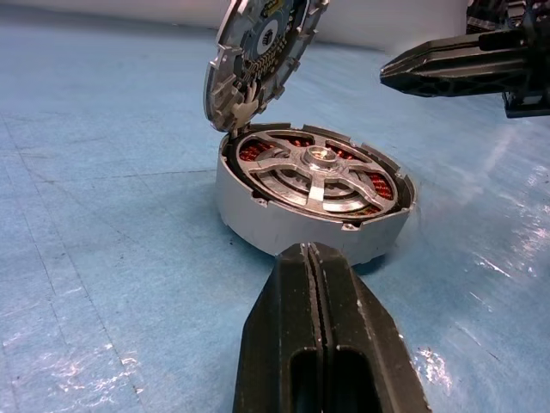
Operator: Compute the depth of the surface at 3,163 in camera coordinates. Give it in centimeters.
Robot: Close to 17 cm.
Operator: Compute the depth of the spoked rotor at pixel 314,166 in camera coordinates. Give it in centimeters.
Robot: Close to 16 cm.
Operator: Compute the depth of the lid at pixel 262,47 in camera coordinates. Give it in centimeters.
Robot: Close to 15 cm.
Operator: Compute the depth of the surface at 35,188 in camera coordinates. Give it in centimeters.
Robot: Close to 16 cm.
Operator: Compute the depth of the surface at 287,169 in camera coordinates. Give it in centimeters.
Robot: Close to 16 cm.
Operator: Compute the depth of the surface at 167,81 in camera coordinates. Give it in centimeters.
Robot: Close to 32 cm.
